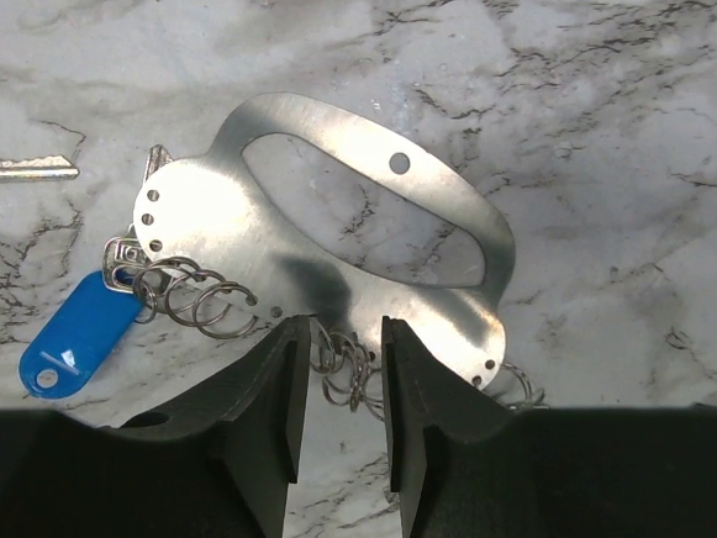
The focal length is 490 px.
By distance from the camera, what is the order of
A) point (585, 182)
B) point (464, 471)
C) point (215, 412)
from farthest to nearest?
1. point (585, 182)
2. point (215, 412)
3. point (464, 471)

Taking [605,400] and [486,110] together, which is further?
[605,400]

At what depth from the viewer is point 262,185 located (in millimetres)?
176

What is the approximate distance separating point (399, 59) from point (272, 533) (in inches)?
6.08

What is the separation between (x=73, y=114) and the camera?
6.45 inches

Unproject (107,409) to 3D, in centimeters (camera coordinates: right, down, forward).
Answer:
(-9.5, 5.3, 18.3)

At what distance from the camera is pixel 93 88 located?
0.163 metres

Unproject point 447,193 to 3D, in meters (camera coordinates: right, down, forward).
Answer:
(0.034, -0.029, 0.184)

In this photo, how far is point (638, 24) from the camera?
0.602ft

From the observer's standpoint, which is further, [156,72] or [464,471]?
[156,72]

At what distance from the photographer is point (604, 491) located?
0.030m

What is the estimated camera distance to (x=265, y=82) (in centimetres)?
17.0

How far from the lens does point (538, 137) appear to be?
186mm

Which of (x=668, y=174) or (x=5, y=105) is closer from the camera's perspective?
(x=5, y=105)

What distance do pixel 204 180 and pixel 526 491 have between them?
0.163 m

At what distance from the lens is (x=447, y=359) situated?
0.196m

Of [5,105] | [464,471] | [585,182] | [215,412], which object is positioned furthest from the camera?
[585,182]

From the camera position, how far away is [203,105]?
0.553 feet

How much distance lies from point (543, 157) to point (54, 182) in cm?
17.9

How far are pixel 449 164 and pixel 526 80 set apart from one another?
43mm

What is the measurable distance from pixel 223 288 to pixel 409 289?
70 mm

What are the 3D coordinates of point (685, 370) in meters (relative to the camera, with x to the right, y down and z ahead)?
(0.148, 0.046, 0.214)

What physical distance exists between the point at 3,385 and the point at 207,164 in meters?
0.110
